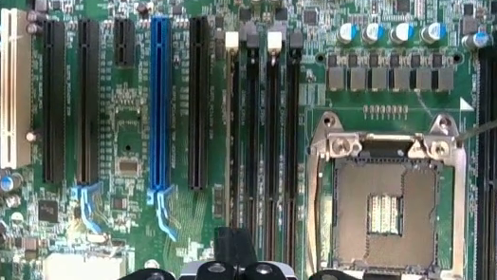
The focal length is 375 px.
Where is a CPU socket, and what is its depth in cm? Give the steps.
Pixel: (388, 208)
Edge pixels: (307, 211), (465, 213)
Size in the image = √((465 - 307)² + (213 - 211)²) = 158 px
Actual size ≈ 7.8 cm
Depth = focal length · actual size / size in the image = 375 · 7.8 / 158 = 18.5 cm
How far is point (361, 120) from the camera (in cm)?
19.1
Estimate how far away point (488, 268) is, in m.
0.183
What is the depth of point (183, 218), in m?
0.204
